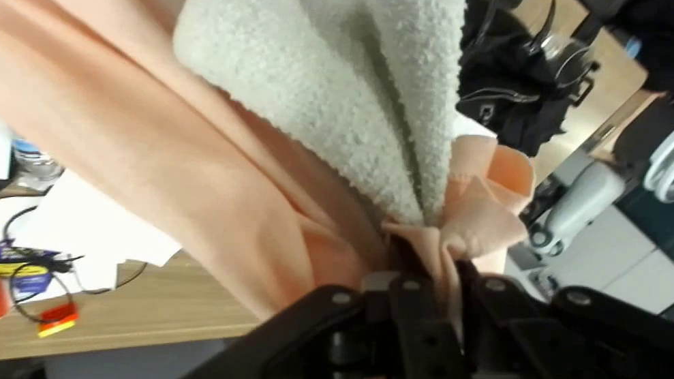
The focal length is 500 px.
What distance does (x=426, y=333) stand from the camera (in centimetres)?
9.9

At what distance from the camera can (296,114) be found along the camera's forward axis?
0.141 meters

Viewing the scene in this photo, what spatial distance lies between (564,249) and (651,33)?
1180 mm

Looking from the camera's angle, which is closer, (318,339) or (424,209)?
(318,339)

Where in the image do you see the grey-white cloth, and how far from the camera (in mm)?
(319, 78), 138 mm

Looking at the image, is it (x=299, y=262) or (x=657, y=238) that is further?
(x=657, y=238)

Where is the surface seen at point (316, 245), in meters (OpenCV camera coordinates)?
(-0.006, 0.017, 0.151)

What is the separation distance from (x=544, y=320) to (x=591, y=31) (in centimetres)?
122.4

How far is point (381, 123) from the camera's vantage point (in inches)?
5.55

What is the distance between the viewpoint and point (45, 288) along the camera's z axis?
0.955 meters

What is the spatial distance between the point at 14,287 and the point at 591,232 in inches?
107.02

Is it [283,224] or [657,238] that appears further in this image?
[657,238]

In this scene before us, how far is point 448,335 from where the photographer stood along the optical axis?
0.323 feet

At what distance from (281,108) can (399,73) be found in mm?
34

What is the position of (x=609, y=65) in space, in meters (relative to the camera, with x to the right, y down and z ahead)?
(0.721, -0.328, 1.334)

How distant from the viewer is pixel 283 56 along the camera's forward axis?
5.37 inches

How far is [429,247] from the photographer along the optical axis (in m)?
0.140

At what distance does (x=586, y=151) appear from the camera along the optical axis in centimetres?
262.4
